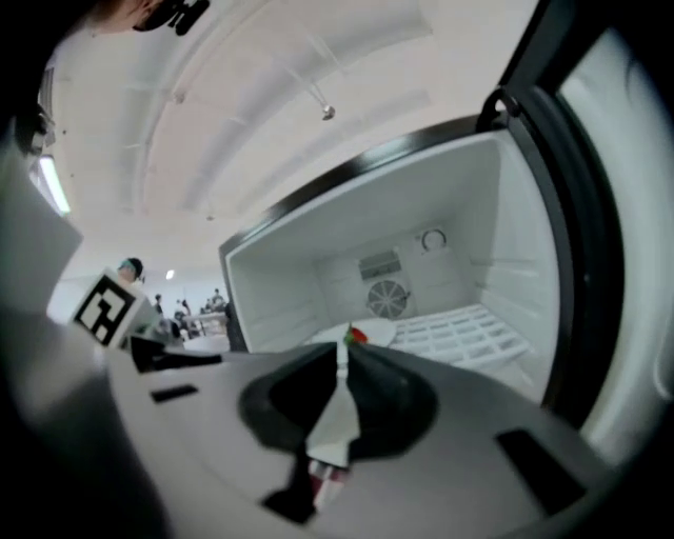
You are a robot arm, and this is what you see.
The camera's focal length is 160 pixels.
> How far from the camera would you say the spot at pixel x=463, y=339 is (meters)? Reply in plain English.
The depth of the spot at pixel x=463, y=339 is 0.158 meters.
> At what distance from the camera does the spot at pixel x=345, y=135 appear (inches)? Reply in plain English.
In camera coordinates, the spot at pixel x=345, y=135 has a depth of 95.7 inches.
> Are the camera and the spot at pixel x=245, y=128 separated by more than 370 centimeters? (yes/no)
no
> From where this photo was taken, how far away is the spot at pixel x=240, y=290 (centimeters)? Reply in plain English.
From the lens, the spot at pixel x=240, y=290 is about 22.7 centimeters away.
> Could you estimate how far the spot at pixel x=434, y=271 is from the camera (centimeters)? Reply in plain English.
The depth of the spot at pixel x=434, y=271 is 28.0 centimeters.
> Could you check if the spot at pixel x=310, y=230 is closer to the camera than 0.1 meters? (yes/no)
no
